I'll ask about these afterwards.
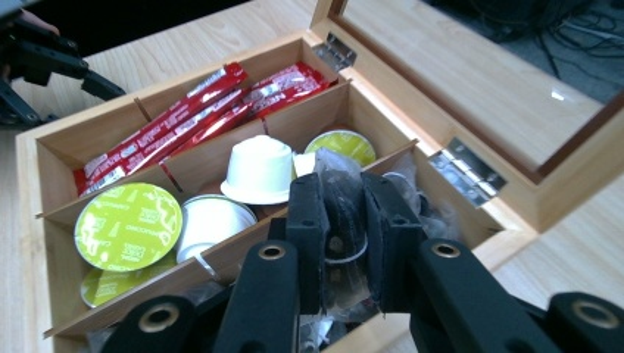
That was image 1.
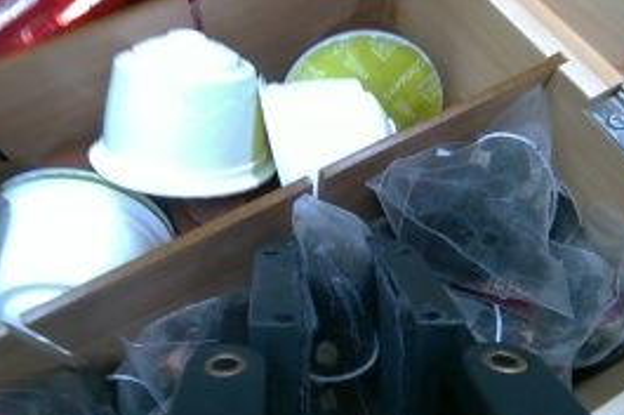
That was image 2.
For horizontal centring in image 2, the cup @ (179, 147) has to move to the right.
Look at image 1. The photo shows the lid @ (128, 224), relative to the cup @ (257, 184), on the left.
